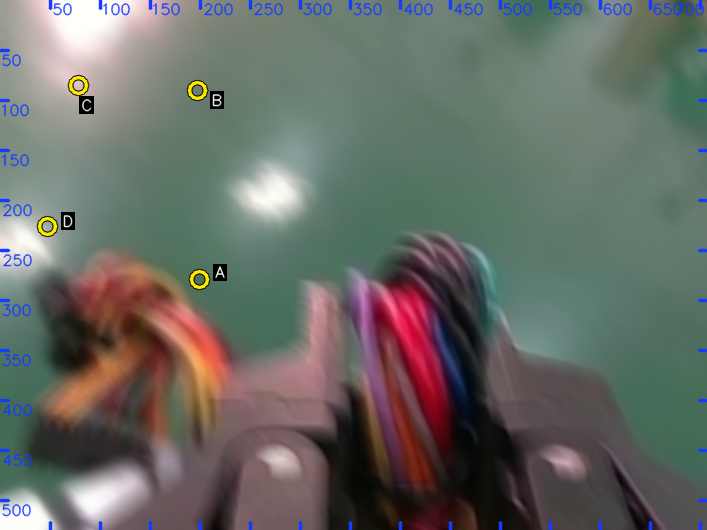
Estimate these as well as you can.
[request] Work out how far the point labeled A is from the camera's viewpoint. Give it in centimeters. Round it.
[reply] 227
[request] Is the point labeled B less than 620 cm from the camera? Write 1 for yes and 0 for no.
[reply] 1
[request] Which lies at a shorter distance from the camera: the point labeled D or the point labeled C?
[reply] point labeled D
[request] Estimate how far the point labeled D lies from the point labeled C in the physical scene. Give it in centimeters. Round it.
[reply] 58
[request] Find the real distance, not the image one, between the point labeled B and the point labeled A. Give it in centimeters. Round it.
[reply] 81
